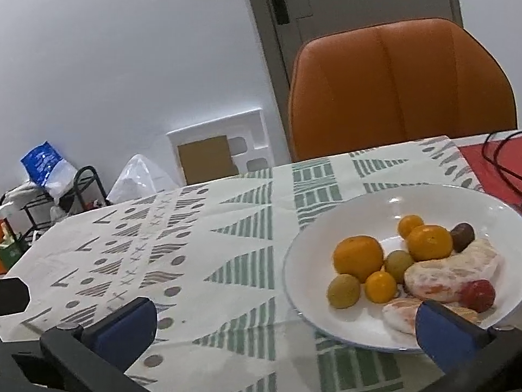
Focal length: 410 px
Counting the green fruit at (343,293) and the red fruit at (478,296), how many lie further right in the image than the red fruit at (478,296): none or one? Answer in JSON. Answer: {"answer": "none"}
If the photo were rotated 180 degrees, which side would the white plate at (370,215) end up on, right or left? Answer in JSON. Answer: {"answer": "left"}
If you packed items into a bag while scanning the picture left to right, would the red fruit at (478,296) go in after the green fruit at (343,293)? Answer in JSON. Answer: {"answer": "yes"}
